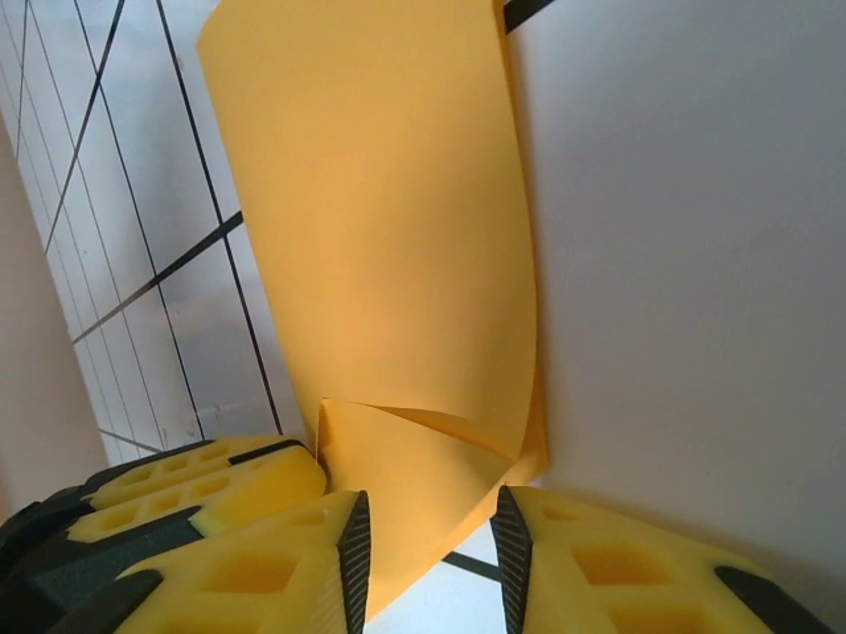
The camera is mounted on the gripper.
lateral correction for the orange-yellow paper sheet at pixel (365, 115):
left
the orange-yellow paper sheet ahead of fingertips along the gripper's axis (cm):
4.3
